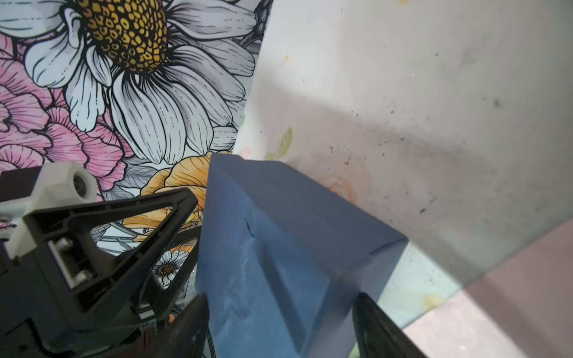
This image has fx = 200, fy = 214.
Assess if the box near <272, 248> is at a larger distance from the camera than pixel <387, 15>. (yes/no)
No.
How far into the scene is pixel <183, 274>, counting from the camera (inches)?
7.2in.
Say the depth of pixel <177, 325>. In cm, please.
7.1cm.
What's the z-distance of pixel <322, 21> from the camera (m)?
0.164m.
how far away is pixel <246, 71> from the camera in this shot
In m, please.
0.306m.
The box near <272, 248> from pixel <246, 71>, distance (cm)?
29.1cm.
